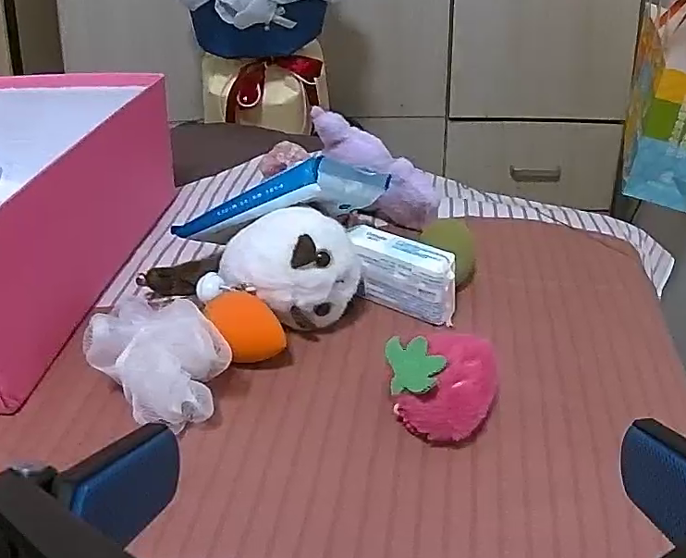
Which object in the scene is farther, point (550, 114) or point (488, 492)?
point (550, 114)

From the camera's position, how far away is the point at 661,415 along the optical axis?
35.2 centimetres

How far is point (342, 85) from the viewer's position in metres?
1.18

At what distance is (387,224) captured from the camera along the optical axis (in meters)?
0.54

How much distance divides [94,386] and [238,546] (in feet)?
0.47

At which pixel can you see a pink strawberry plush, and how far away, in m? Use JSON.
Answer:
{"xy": [449, 388], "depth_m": 0.323}

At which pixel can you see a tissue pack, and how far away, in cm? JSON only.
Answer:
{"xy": [403, 272], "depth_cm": 41.5}

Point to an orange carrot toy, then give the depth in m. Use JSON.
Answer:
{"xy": [251, 328], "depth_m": 0.375}

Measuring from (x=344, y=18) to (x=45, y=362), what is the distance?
35.60 inches

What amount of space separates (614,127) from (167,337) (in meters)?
1.11

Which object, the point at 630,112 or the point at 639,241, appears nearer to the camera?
the point at 639,241

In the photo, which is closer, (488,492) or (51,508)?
(51,508)

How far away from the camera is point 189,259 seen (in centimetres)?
49.0

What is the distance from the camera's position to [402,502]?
30.5cm

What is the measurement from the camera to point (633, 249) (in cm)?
51.9

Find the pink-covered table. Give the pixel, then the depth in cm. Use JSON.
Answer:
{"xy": [352, 499], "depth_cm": 30.8}

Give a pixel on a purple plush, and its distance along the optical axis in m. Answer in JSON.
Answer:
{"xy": [410, 199], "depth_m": 0.503}

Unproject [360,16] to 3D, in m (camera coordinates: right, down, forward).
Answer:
(0.024, -0.447, 1.116)

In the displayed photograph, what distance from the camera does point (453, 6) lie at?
43.48 inches

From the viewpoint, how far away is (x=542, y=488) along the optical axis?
30.9 cm

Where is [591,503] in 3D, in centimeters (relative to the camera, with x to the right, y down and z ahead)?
(11.6, 10.7, 29.9)

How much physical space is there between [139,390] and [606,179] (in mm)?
1153

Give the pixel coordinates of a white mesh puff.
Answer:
(153, 355)
